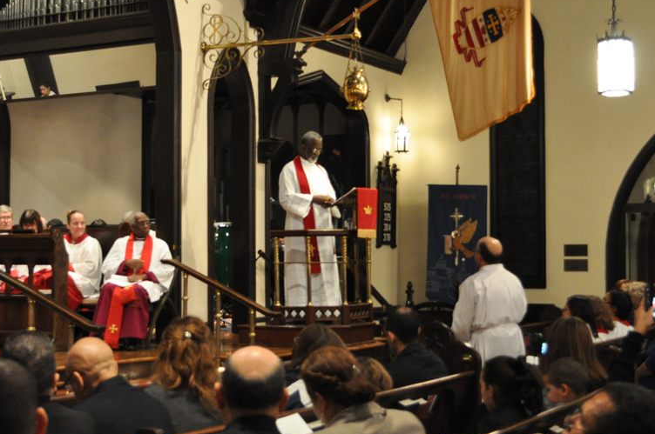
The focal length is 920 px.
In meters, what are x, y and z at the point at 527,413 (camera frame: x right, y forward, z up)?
(0.81, 3.73, -0.79)

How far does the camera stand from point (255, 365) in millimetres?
2427

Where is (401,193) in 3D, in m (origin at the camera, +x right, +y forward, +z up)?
(1.04, 12.96, 0.33)

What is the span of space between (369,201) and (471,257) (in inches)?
177

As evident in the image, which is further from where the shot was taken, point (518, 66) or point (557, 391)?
point (518, 66)

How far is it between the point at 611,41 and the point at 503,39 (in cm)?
352

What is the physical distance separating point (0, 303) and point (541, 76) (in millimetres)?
7771

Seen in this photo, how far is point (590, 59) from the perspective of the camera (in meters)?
11.8

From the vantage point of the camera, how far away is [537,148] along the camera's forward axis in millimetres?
12098

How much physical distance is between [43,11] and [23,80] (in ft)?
4.66

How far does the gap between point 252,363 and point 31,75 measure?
9.39 m

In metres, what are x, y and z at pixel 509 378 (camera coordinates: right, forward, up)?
(0.73, 3.72, -0.65)

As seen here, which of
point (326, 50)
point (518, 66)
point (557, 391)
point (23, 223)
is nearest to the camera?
point (557, 391)

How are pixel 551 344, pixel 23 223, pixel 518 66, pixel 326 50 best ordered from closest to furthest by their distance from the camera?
pixel 551 344, pixel 518 66, pixel 23 223, pixel 326 50

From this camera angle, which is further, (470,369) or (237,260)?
(237,260)

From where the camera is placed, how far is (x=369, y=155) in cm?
1235

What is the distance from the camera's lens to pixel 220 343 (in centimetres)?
766

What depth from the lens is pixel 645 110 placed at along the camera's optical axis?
455 inches

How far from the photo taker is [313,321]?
8.02 metres

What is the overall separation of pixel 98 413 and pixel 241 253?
6.39 metres

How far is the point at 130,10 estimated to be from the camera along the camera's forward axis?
30.4 feet

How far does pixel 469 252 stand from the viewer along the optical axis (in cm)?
1211

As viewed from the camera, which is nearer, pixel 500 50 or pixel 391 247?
pixel 500 50
